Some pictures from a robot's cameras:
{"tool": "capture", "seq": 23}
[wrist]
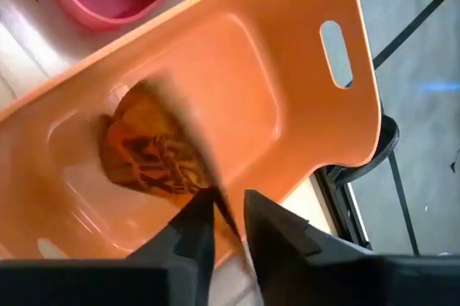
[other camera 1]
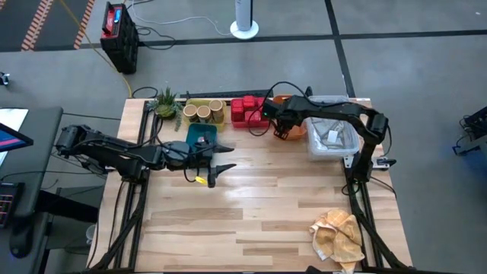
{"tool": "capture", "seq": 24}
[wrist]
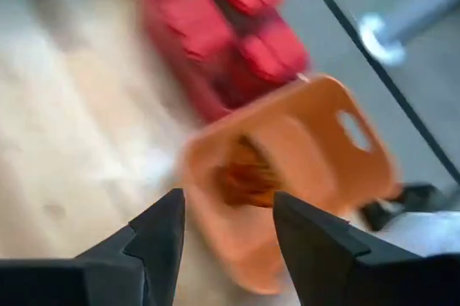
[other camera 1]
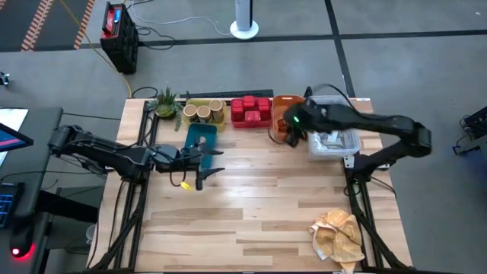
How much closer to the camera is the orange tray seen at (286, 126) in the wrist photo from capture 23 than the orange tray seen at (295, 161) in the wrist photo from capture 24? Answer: 0.095 m
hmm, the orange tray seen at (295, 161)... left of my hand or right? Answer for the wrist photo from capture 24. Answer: right
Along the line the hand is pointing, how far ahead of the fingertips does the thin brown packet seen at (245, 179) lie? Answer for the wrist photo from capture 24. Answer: roughly 0.145 m
